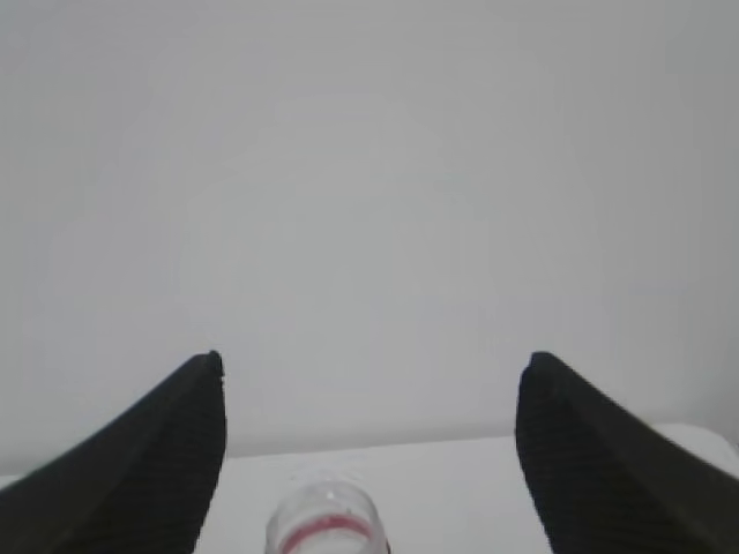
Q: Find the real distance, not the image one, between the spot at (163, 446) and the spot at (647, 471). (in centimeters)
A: Approx. 6.9 cm
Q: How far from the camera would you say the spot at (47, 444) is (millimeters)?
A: Approx. 495 mm
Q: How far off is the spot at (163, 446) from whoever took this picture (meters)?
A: Approx. 0.087 m
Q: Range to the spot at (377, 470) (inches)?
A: Approx. 17.8 in
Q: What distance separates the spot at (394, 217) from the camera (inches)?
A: Approx. 16.2 in
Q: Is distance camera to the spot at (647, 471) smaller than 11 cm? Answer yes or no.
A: Yes
